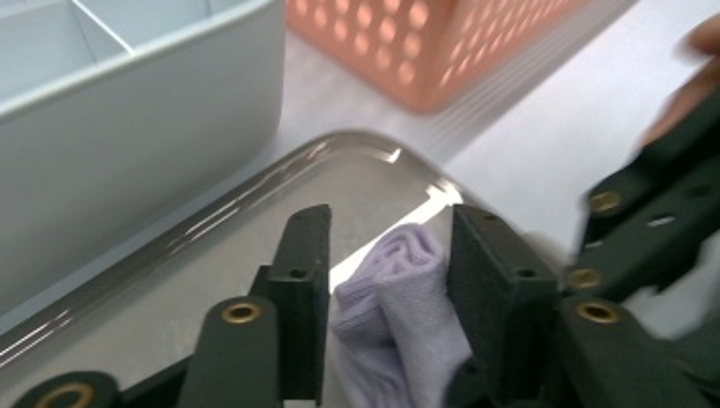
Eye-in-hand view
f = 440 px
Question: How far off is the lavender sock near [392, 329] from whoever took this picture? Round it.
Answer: 4 inches

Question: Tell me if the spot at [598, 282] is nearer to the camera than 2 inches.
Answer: no

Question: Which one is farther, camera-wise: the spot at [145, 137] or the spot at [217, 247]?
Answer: the spot at [217, 247]

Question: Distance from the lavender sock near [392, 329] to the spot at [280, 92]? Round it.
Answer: 5 inches

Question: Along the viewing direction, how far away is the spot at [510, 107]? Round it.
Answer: 10 inches

